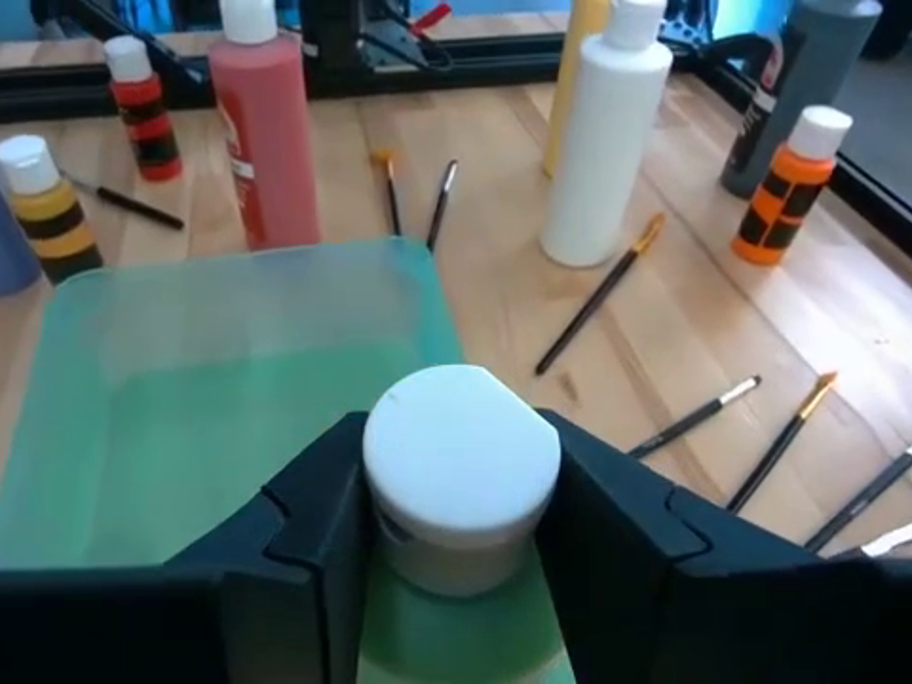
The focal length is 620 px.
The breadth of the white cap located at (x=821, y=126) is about 28 millimetres.
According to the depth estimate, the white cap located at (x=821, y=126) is 352 millimetres from the camera.
